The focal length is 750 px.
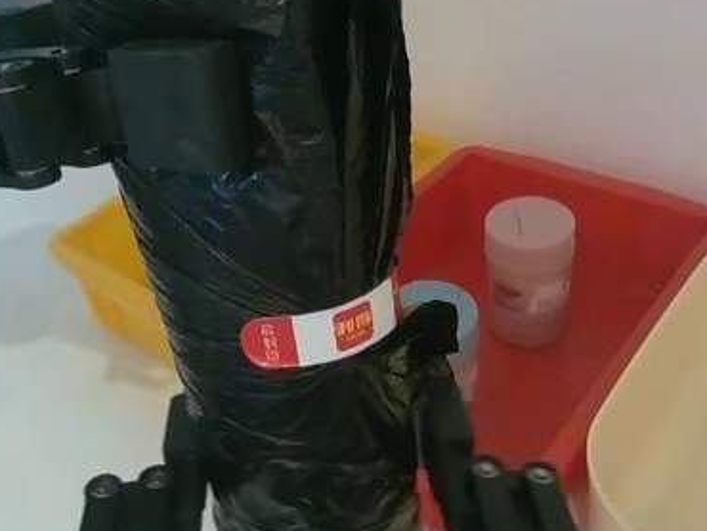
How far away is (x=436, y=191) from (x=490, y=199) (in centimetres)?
4.9

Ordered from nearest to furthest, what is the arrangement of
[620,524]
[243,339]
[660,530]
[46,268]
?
1. [243,339]
2. [620,524]
3. [660,530]
4. [46,268]

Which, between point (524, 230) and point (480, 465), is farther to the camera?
point (524, 230)

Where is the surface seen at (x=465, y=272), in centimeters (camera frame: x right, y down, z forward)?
(7.7, 0.4, 53.6)

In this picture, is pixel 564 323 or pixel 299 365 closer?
pixel 299 365

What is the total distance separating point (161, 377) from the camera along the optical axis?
0.48m

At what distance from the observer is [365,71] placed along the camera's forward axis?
11.6 centimetres

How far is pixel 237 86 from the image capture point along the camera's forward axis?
0.360ft

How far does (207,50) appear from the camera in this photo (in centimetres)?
10.5

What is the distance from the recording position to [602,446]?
1.107 feet

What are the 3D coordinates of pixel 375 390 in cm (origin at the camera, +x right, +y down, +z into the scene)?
(0.4, 2.4, 14.6)

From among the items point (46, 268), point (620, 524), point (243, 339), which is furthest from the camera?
point (46, 268)

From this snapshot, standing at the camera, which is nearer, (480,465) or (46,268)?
(480,465)

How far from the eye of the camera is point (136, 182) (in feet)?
0.38

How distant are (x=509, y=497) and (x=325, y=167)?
2.93 inches

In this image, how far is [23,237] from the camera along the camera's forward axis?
620mm

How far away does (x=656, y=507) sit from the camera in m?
0.39

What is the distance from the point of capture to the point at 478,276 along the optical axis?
0.53 metres

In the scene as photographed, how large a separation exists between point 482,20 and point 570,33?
0.07m

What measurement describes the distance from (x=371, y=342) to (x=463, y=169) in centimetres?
40.4

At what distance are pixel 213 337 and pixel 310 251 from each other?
0.03 m

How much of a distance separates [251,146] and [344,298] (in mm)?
34

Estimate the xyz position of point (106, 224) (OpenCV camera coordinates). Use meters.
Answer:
(-0.179, -0.030, 0.530)
